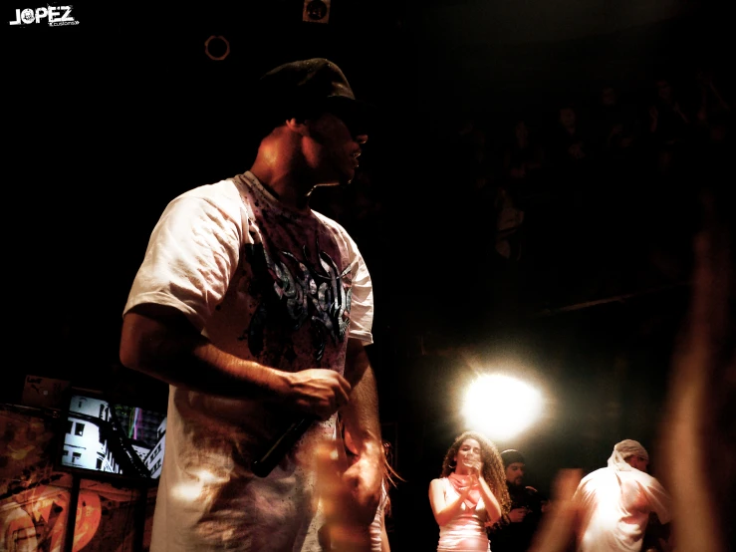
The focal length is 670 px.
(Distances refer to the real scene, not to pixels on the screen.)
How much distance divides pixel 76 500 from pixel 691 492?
5696mm

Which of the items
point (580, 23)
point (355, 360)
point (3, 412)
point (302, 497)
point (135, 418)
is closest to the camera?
point (302, 497)

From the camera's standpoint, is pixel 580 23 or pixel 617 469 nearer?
pixel 617 469

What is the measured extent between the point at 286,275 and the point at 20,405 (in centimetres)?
545

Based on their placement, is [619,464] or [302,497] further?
[619,464]

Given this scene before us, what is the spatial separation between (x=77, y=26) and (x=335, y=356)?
4.03 metres

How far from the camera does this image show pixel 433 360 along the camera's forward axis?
24.7 feet

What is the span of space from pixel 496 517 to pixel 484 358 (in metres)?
1.70

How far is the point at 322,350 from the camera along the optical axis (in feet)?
5.26

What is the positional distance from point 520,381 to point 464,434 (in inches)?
37.8

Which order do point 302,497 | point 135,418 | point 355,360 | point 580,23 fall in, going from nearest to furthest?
1. point 302,497
2. point 355,360
3. point 135,418
4. point 580,23

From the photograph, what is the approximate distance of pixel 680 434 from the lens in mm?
6559

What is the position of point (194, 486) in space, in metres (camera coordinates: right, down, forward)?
(-0.35, 0.42, 1.35)

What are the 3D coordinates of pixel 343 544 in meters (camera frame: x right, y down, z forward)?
(-0.05, 0.59, 1.47)

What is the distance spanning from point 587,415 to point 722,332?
160cm

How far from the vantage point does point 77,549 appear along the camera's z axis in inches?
246

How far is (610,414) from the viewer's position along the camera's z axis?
22.2ft

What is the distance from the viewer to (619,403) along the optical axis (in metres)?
6.72

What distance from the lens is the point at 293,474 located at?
56.6 inches

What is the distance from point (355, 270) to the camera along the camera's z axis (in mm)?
1906

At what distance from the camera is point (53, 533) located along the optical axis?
603 cm

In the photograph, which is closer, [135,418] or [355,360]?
[355,360]

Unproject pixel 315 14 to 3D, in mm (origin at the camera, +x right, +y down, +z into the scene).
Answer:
(-351, -1739, 4477)
